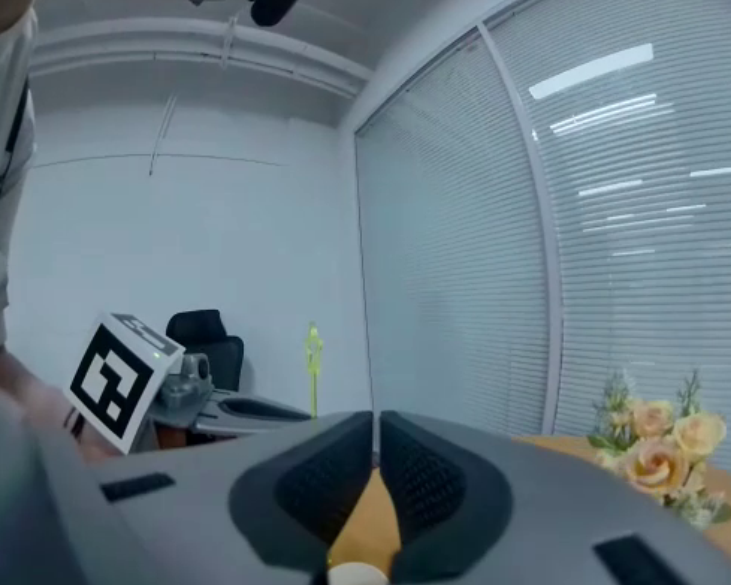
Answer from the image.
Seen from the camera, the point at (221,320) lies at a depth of 123 cm.
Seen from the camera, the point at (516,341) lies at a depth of 69 cm.
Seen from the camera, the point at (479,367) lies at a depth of 81 cm.
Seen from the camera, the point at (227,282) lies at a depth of 126 cm.
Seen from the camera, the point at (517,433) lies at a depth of 66 cm.
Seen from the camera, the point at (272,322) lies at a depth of 138 cm.
